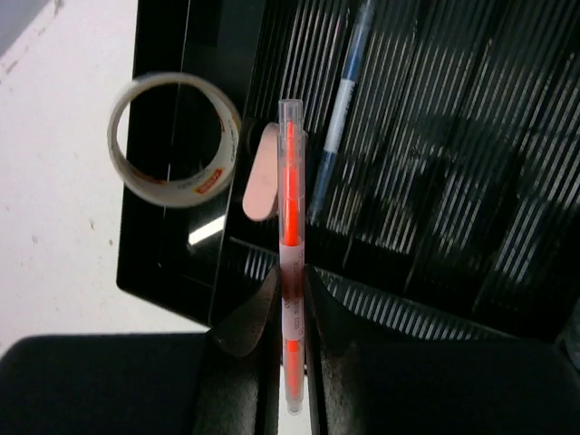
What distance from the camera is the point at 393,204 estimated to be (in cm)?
24.5

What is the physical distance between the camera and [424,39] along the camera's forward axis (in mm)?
218

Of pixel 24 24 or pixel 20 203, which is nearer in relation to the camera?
pixel 24 24

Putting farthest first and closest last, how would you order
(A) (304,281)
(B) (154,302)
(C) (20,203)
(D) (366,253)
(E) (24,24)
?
(C) (20,203) → (E) (24,24) → (B) (154,302) → (D) (366,253) → (A) (304,281)

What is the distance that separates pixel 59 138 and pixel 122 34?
0.123 m

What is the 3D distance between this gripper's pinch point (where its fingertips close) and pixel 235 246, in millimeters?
114

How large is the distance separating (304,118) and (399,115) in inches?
2.54

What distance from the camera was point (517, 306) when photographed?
231mm

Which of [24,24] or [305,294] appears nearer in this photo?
[305,294]

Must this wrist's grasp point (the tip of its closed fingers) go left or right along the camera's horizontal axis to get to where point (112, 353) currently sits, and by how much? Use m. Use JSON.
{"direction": "left", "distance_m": 0.016}

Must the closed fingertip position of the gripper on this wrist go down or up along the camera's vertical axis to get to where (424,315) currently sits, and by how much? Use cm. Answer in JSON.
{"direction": "down", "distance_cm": 4.9}

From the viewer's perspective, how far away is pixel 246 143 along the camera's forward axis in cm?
24.4

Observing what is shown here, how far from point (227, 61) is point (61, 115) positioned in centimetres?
18.5

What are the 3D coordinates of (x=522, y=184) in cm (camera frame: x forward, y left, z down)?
(21.8, -13.9, -2.4)

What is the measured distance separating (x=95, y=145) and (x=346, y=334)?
332 millimetres

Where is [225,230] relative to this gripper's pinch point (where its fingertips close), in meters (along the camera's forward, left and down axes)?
(0.097, 0.048, -0.013)

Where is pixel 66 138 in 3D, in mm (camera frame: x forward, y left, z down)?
(337, 221, -81)

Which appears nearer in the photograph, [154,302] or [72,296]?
[154,302]

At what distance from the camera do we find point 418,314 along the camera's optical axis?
0.852 feet

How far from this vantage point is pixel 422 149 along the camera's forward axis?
23.1 centimetres

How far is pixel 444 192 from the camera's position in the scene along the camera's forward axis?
23.3 cm

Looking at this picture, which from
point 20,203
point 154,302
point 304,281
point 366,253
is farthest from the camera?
point 20,203

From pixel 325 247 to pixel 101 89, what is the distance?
24.0 cm

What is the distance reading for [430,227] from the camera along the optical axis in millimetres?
240

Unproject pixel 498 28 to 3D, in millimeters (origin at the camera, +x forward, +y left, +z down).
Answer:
(205, -117, -113)

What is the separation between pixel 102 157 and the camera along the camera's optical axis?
1.077 ft
